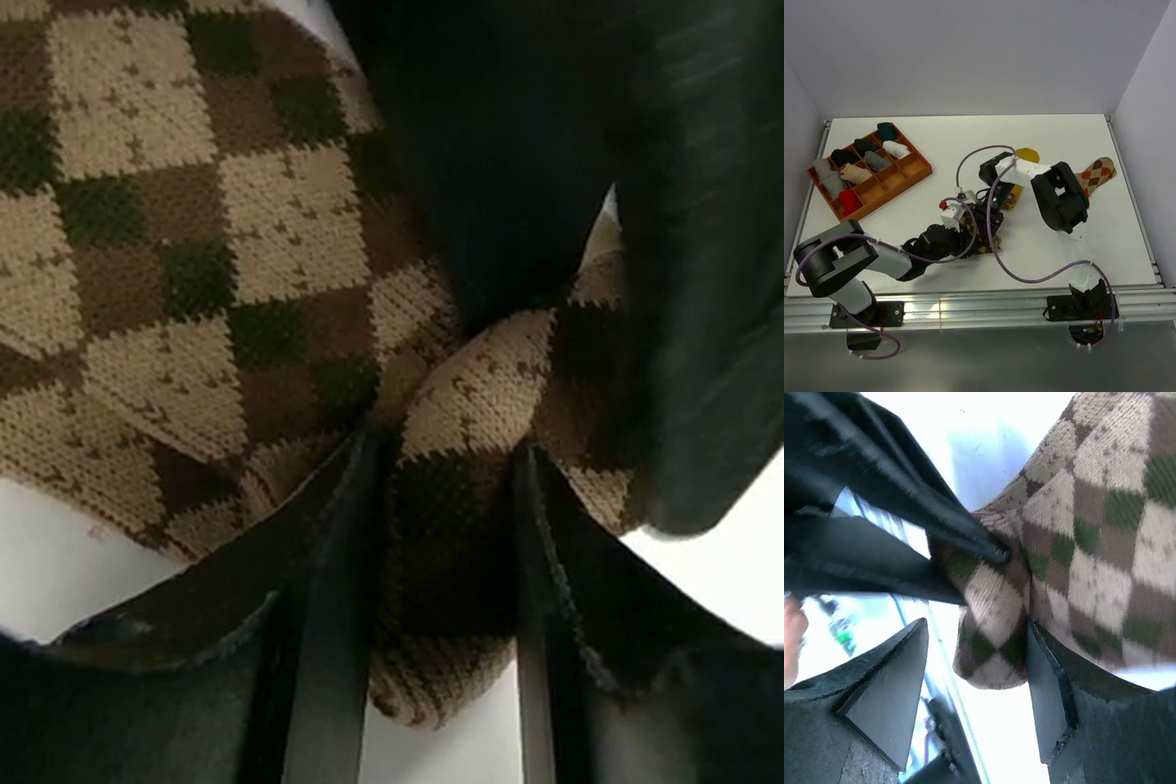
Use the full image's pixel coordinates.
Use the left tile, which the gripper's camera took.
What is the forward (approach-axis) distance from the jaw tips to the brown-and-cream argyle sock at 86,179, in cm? 3.1 centimeters
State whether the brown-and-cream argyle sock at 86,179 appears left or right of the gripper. left
